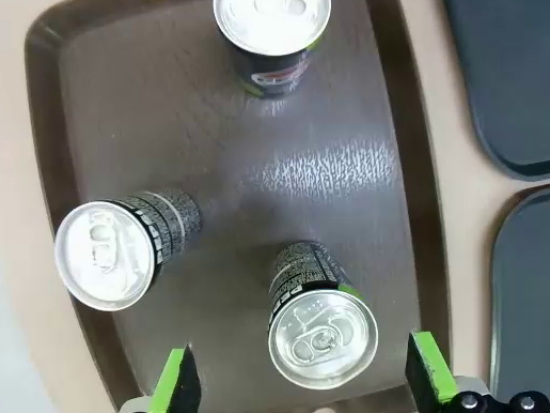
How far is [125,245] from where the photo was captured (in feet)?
0.551

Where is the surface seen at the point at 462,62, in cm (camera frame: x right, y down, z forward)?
(15.0, -11.8, 27.3)

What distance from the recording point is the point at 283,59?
16.6cm

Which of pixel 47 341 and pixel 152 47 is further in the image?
pixel 47 341

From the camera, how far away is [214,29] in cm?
26.9

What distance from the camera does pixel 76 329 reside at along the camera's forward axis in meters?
0.300

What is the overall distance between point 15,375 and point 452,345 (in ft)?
1.387

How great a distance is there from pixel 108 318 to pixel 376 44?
30.5 centimetres

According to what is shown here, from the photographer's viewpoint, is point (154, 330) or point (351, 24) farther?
point (154, 330)

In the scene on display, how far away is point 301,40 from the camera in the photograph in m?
0.158

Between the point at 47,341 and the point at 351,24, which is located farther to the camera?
the point at 47,341

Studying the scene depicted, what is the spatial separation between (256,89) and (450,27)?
0.171 metres

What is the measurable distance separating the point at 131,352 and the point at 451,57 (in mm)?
361

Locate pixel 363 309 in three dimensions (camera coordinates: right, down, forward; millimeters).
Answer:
(41, 48, 173)

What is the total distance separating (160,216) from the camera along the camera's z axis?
0.194 metres

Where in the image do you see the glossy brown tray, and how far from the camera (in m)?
[50, 48], 0.262 m

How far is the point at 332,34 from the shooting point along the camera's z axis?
0.271m

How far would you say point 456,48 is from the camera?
0.893ft
